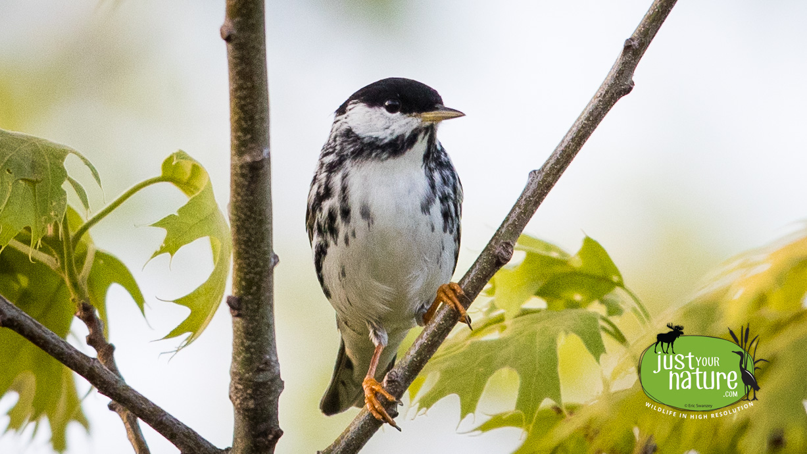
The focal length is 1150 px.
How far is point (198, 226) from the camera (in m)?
0.25
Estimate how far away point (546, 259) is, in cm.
28.2
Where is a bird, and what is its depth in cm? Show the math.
Location: (383, 233)
Edge pixels: (369, 410), (398, 77)
Size in pixels = sqrt((398 - 369)^2 + (410 - 77)^2) = 334 px
Real size ≈ 9.7 cm
Depth = focal length * real size / size in pixels = 1150 * 9.7 / 334 = 33.4 cm
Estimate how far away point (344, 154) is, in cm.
33.6
